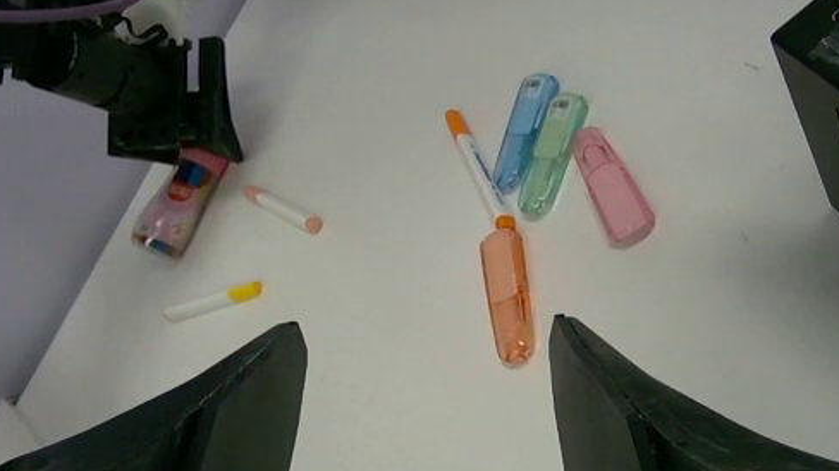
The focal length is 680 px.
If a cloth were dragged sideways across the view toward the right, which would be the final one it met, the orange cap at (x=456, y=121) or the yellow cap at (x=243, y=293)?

The orange cap

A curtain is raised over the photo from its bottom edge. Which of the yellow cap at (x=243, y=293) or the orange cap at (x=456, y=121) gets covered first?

The yellow cap

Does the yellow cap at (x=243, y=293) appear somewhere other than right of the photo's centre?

Yes

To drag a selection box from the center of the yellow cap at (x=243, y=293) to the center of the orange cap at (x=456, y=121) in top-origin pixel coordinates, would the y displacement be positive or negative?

Negative

